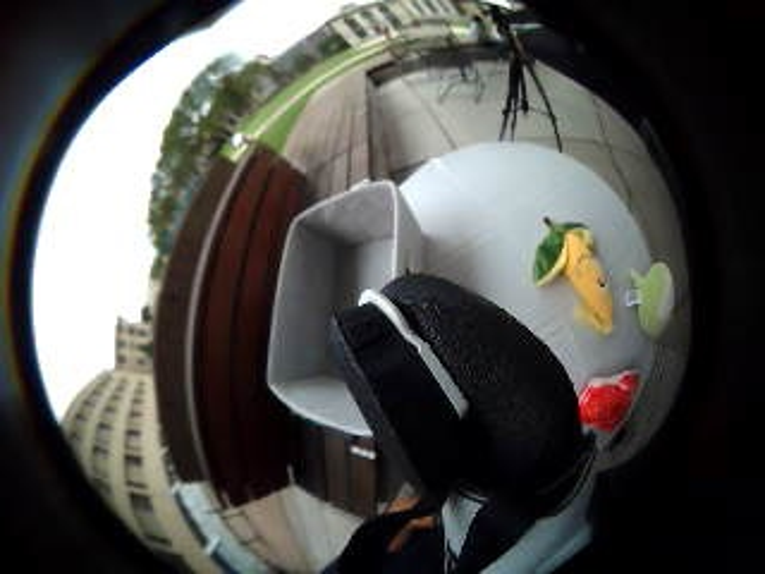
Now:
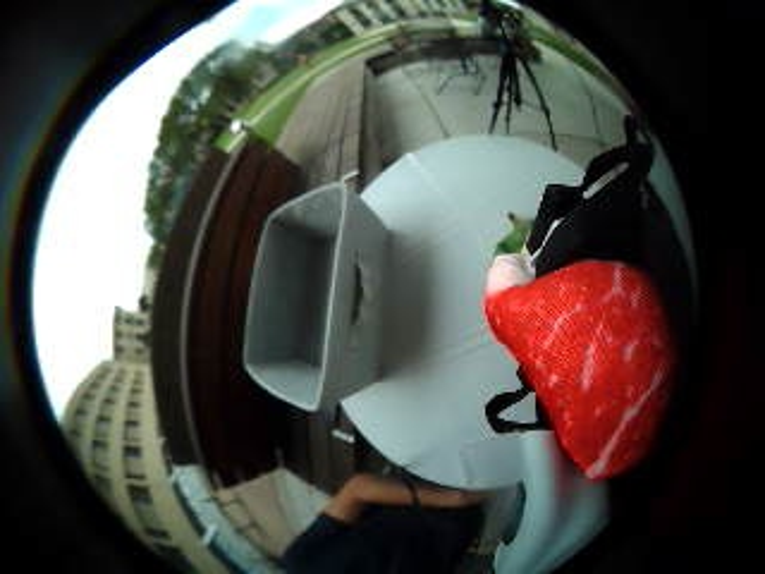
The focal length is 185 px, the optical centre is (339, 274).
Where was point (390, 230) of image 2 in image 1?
[426, 235]
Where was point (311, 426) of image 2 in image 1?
[327, 444]
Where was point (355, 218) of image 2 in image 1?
[404, 216]
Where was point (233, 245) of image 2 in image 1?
[241, 254]
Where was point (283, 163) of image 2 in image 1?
[290, 173]
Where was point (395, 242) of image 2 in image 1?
[431, 247]
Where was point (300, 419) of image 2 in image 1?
[315, 437]
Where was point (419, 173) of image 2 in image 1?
[449, 176]
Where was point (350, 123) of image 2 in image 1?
[357, 132]
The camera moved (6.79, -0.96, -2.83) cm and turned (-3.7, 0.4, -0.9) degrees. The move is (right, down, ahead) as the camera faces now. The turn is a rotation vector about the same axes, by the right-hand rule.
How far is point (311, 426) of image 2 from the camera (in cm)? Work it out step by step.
In image 1: (327, 444)
Lens distortion: too large to triangulate
Estimated depth ≈ 75.9 cm
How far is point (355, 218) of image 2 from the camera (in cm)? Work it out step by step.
In image 1: (404, 216)
Lens distortion: small
Without the rotation = (404, 216) rotated by (3.7, -0.4, 0.9) degrees = (405, 204)
Parallax in x = 405 - 355 = 50 px
Pixels from centre = 405 - 339 = 66 px
Depth = (focal length × move right - pixels from centre × move ahead) / parallax = (185 × 6.79 - 66 × (-2.83)) / 50 = (1256.15 - (-186.78)) / 50 = 1442.93 / 50 = 28.9 cm
